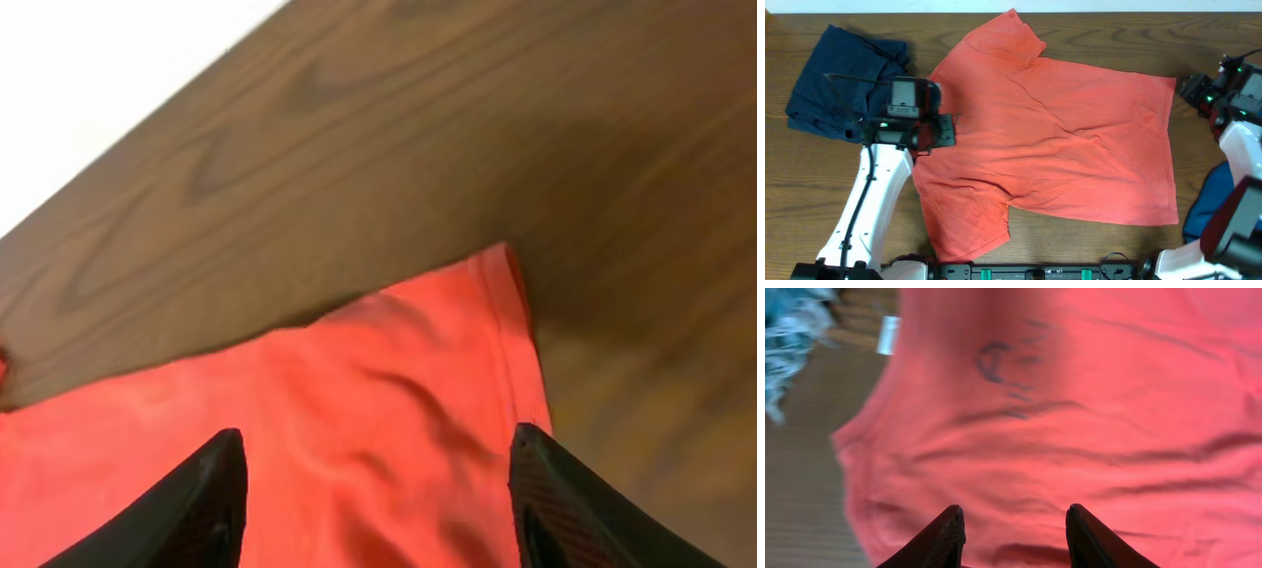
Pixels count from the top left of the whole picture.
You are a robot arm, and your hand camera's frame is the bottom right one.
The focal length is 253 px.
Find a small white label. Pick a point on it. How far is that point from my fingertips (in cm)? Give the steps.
Where the fingertips would meet: at (1012, 517), depth ≈ 9.5 cm
Small white label: at (888, 334), depth ≈ 21.2 cm
Ahead = object depth − fingertip depth = 21.2 − 9.5 = 11.7 cm
Right of the fingertips ≈ -10.7 cm
Down from the fingertips ≈ -11.3 cm
Distance = √(ahead² + right² + down²) = √(11.7² + (-10.7)² + (-11.3)²) = 19.5 cm
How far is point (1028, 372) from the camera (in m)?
0.231
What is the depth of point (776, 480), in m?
0.203
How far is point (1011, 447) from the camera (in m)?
0.231
